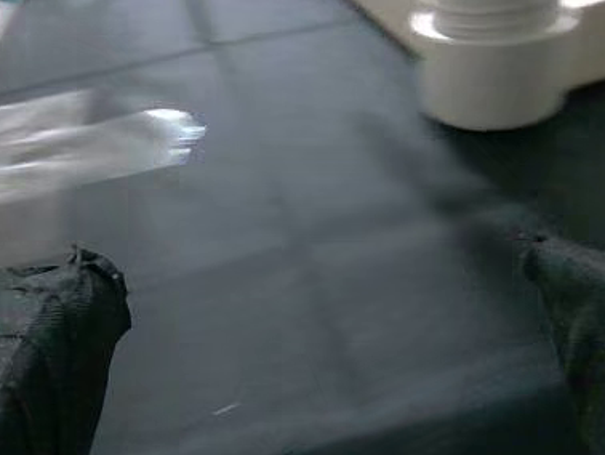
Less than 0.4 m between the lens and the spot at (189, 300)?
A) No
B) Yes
B) Yes
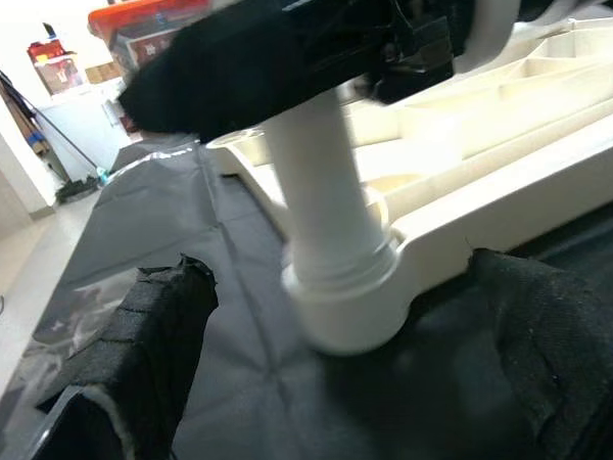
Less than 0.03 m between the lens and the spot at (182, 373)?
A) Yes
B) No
B) No
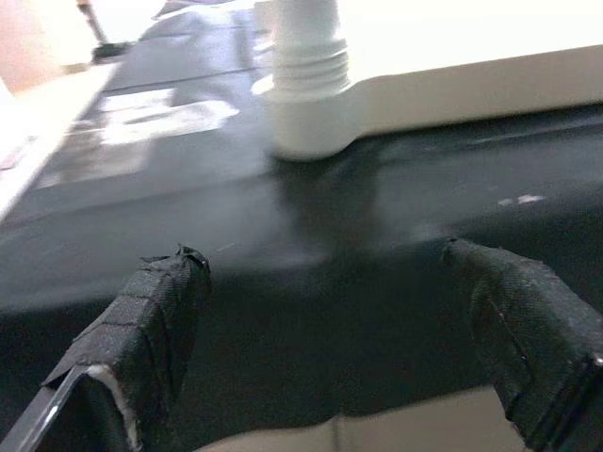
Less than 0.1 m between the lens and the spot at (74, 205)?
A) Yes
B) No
B) No
